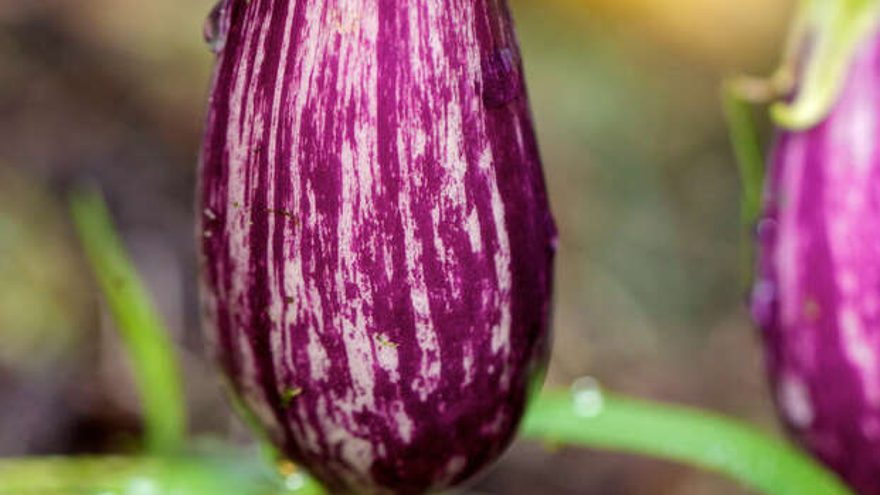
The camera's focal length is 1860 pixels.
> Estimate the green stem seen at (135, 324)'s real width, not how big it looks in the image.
The real-world width of the green stem seen at (135, 324) is close to 0.3 inches.
